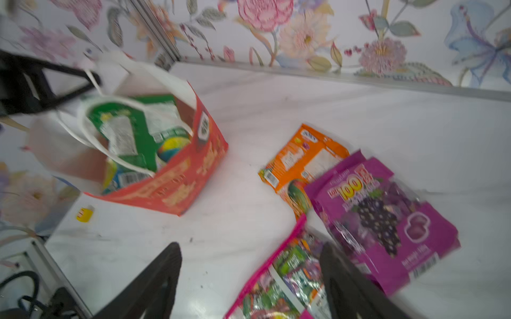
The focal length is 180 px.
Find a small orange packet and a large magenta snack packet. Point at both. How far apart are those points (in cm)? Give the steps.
Small orange packet: pixel (311, 153), depth ~ 38.2 cm
Large magenta snack packet: pixel (394, 236), depth ~ 25.6 cm
Difference across the image ~ 13.5 cm
Depth difference = 38.2 - 25.6 = 12.6 cm
Distance = sqrt(difference across the image**2 + depth difference**2) = sqrt(13.5**2 + 12.6**2) = 18.5 cm
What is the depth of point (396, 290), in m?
0.239
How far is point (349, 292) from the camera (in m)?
0.070
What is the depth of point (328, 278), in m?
0.088
